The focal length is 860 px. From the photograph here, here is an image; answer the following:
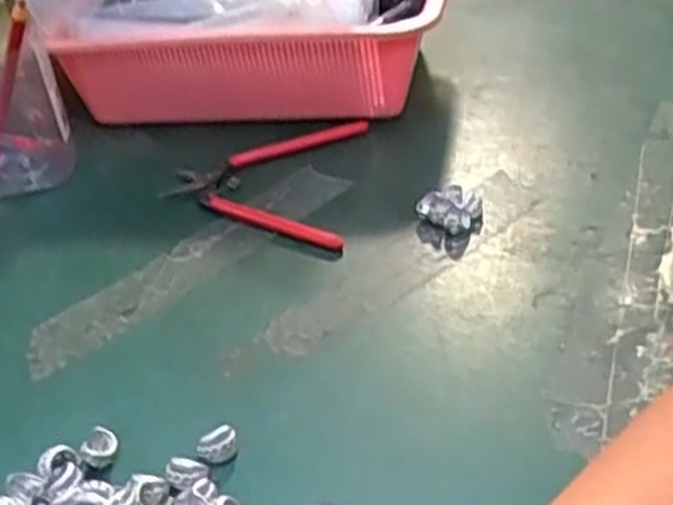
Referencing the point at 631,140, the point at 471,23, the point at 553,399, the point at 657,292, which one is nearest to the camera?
the point at 553,399

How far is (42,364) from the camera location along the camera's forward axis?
1.429 ft

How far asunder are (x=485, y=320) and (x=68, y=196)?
30.5cm

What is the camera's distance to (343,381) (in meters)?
0.397

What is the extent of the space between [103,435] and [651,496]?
9.16 inches

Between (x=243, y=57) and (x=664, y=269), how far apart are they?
0.993 ft

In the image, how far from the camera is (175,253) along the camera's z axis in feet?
1.652

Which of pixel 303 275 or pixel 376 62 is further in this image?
pixel 376 62

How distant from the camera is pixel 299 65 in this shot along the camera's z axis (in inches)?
22.87

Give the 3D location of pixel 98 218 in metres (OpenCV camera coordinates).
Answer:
(-0.154, -0.022, 0.555)

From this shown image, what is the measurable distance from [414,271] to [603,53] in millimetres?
316

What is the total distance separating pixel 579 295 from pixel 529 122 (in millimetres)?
188

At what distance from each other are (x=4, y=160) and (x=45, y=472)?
31.2cm

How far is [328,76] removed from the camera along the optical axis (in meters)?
0.584

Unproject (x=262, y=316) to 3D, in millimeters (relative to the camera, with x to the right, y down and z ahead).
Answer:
(-38, 33, 447)

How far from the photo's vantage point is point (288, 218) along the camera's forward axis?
52.0cm

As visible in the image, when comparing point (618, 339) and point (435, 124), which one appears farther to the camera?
point (435, 124)

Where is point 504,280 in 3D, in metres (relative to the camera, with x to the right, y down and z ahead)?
(0.088, 0.015, 0.457)

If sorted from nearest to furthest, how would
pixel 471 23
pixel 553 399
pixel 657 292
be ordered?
pixel 553 399 < pixel 657 292 < pixel 471 23

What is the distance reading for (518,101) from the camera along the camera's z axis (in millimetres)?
624

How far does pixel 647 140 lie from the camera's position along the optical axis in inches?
22.22

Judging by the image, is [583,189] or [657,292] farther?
[583,189]

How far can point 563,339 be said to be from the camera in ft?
1.356
